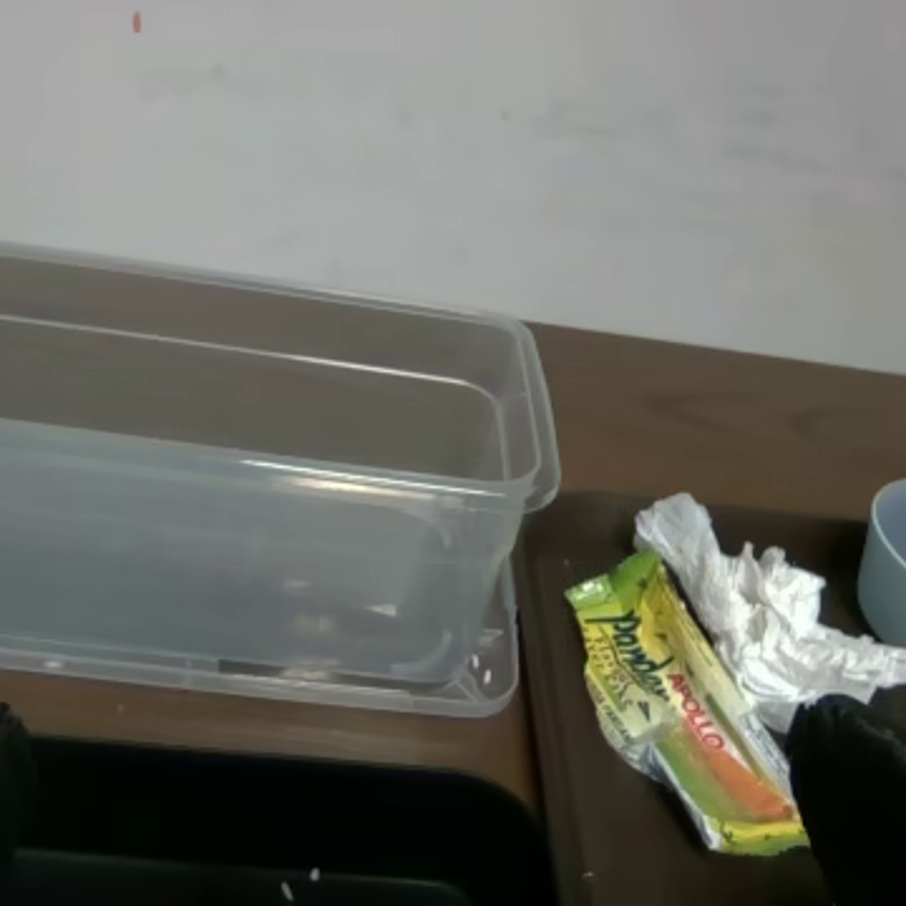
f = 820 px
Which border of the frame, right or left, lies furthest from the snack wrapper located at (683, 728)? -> left
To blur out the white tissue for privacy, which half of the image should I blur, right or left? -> right
